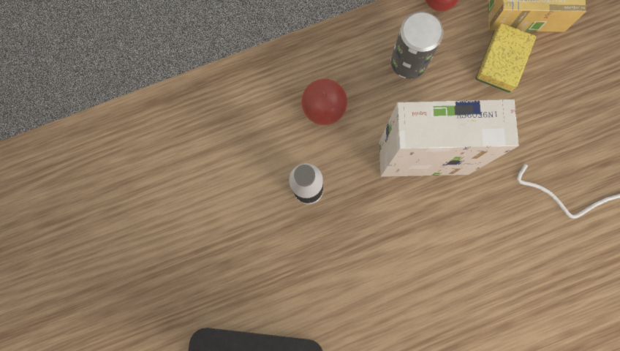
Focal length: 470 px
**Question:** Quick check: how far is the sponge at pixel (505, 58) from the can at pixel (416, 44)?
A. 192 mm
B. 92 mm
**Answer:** A

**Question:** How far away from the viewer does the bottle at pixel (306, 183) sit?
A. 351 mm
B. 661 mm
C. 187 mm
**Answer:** B

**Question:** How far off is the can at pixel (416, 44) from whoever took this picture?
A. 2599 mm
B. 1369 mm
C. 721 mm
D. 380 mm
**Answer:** C

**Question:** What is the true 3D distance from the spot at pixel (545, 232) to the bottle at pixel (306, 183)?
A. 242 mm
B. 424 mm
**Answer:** B

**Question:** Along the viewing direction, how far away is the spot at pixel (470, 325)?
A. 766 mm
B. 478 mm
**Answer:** A

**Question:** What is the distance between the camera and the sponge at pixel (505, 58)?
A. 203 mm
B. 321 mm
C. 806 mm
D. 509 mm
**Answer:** C

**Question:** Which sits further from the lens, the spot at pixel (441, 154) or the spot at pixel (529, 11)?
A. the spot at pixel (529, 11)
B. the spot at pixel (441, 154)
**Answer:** A

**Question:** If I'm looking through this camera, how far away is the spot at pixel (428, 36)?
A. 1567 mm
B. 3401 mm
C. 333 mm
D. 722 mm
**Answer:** D

